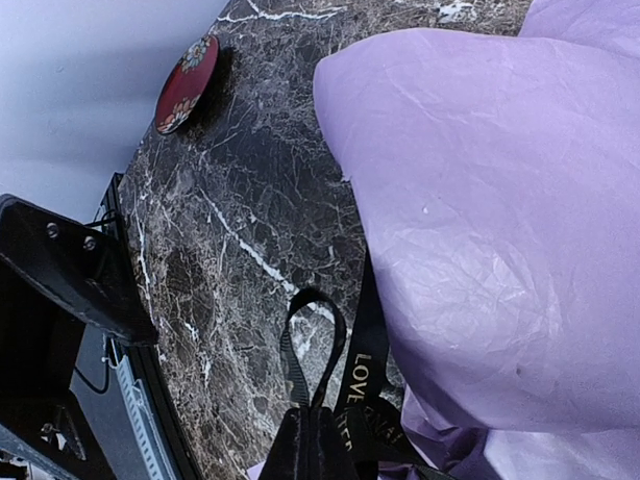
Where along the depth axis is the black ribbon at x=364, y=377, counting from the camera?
Approximately 21 centimetres.
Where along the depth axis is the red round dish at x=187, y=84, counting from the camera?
Approximately 46 centimetres.
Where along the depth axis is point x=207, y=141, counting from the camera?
Approximately 39 centimetres.
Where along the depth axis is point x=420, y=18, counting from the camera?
Approximately 24 centimetres.
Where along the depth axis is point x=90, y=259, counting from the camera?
Approximately 13 centimetres.
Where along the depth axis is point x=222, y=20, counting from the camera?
Approximately 46 centimetres.
